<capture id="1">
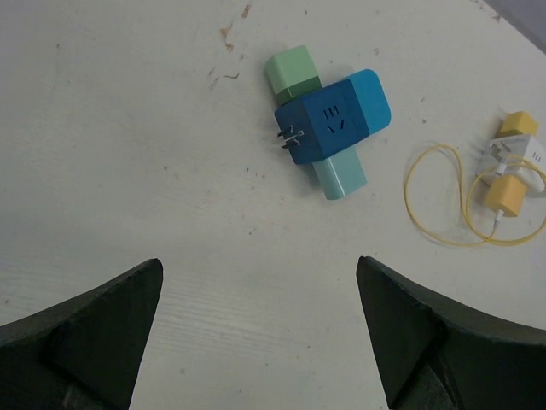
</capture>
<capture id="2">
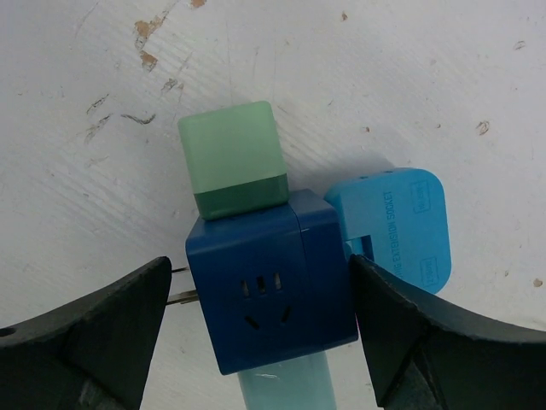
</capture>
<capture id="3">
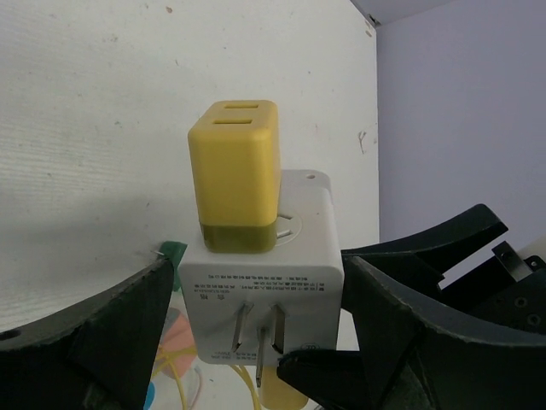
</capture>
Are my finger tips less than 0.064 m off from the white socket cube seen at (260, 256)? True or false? True.
